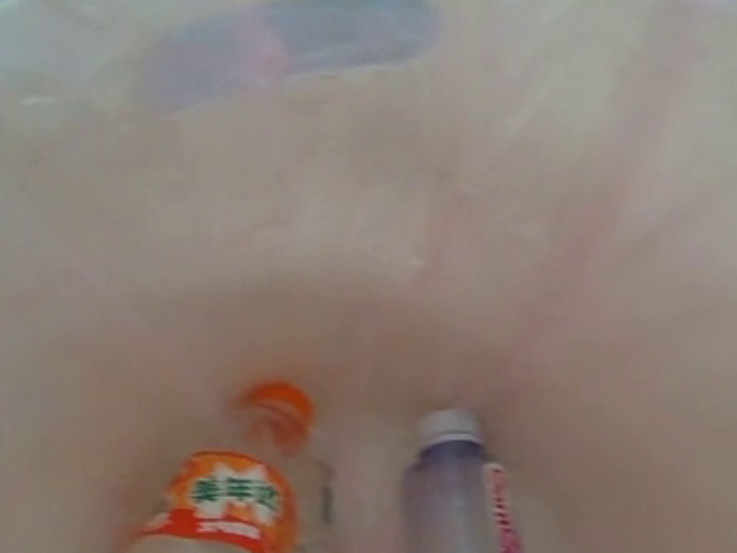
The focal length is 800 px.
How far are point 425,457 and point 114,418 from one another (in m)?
0.172

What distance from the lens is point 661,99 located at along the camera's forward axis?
0.233m

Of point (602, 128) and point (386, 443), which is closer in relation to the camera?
point (602, 128)

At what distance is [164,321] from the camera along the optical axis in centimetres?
28.4

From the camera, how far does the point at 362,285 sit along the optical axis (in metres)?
0.327

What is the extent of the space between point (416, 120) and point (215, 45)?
0.238 ft

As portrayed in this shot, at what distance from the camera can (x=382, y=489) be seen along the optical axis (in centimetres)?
41.0

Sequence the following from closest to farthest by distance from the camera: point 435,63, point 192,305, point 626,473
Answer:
point 435,63, point 192,305, point 626,473

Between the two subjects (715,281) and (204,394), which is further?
(204,394)

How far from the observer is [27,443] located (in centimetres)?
23.0

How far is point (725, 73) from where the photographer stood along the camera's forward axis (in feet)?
0.712

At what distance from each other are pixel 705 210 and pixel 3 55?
0.654 ft

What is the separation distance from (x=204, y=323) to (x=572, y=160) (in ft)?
0.482

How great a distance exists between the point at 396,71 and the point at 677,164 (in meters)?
0.093

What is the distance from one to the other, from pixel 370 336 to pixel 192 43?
0.168 meters

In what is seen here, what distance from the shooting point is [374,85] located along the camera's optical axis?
0.825ft

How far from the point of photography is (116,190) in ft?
0.745

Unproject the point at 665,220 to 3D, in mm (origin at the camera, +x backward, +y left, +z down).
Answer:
(-259, -100, -19)

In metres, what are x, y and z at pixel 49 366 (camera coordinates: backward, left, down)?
(-0.233, 0.090, 0.026)

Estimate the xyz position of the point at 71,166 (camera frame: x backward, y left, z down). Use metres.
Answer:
(-0.207, 0.074, -0.027)

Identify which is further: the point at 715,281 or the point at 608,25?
the point at 715,281

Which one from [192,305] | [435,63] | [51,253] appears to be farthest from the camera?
[192,305]

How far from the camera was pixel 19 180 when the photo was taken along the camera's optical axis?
0.193m
